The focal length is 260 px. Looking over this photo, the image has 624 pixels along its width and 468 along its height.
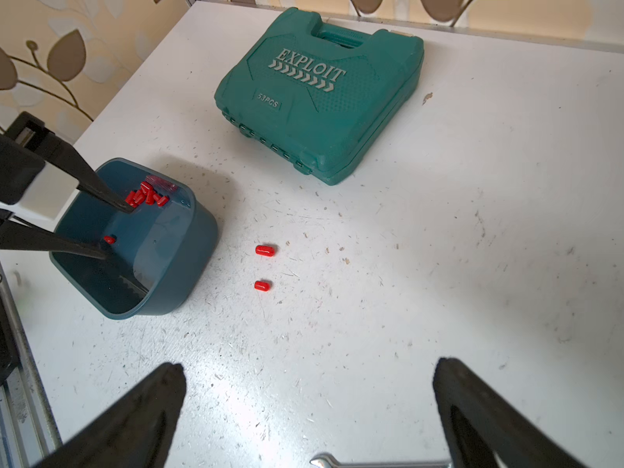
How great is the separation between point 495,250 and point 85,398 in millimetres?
512

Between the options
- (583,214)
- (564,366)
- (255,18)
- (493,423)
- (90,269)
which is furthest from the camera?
(255,18)

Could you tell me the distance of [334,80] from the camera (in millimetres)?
318

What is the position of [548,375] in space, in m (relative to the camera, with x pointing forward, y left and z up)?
(0.217, -0.188, -0.105)

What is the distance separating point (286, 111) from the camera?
324 millimetres

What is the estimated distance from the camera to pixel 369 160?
33.0 centimetres

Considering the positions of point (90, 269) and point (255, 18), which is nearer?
point (90, 269)

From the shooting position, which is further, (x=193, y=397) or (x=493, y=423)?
(x=193, y=397)

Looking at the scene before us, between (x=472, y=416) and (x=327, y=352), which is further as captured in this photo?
(x=327, y=352)

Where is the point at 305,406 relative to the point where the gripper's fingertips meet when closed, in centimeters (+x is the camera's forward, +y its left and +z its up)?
(16.2, 0.4, -10.8)

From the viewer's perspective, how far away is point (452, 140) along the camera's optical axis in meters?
0.306

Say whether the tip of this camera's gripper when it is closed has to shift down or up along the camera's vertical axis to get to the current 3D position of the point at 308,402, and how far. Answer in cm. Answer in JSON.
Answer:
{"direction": "down", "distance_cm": 10.5}

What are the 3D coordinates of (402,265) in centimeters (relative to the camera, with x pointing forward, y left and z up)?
(27.7, -9.3, -3.0)

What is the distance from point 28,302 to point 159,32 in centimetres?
62.4

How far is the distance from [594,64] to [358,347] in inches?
14.87

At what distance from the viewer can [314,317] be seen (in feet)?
0.934

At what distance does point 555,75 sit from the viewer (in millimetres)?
297

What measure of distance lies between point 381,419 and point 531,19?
1.499ft

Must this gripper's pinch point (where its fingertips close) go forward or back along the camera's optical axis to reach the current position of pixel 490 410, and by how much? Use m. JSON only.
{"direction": "back", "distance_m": 0.027}

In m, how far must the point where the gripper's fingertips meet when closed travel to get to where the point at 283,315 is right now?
0.205

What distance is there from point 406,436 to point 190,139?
482 millimetres

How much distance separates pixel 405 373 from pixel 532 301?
125 mm

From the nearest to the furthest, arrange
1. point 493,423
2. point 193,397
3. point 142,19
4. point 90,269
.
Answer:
point 493,423, point 193,397, point 90,269, point 142,19

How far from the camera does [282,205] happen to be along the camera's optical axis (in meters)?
0.345

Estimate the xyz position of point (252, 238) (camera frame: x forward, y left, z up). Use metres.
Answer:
(0.342, 0.078, -0.005)

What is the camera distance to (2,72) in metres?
0.481

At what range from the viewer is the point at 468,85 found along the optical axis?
0.325 m
